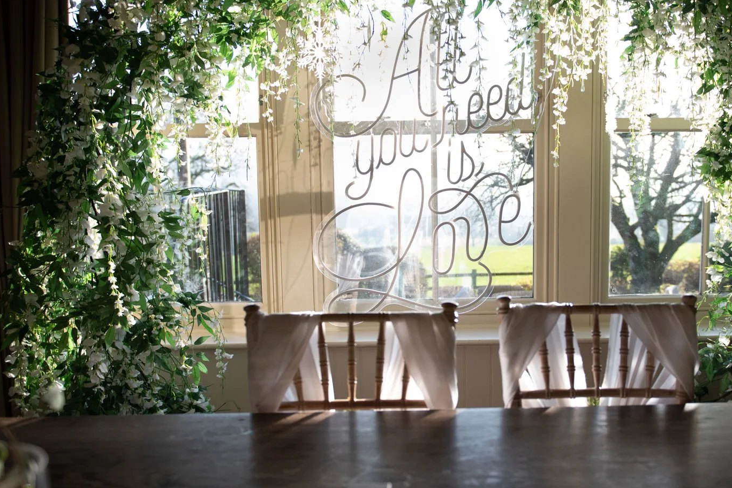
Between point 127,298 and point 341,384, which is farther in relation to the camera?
point 341,384

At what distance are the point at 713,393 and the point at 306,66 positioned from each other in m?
2.03

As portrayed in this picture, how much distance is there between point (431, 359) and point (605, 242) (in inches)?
60.1

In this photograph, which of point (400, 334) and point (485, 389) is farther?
point (485, 389)

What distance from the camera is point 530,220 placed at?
9.92ft

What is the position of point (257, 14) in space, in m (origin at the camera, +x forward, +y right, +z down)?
(2.28, -0.32, -0.68)

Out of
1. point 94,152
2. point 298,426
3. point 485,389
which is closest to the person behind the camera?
point 298,426

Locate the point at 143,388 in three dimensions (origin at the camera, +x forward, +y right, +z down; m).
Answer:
(2.28, -0.66, 0.43)

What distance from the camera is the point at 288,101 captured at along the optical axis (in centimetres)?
302

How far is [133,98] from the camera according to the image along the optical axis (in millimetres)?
2178

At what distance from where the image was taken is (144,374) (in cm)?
226

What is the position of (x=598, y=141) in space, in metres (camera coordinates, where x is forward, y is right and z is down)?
(2.98, 0.95, -0.42)

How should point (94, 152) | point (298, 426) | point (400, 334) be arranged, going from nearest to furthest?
1. point (298, 426)
2. point (400, 334)
3. point (94, 152)

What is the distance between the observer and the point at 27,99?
2.77m

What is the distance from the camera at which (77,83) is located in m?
2.11

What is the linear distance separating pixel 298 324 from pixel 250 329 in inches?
4.5

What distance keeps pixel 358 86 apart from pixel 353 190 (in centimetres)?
40

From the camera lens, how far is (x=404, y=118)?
2.96m

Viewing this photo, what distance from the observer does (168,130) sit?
3.13 metres

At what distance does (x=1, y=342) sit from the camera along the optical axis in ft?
9.08

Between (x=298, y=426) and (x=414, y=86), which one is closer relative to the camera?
(x=298, y=426)

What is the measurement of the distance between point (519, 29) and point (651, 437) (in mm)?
1470

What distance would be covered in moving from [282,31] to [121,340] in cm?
139
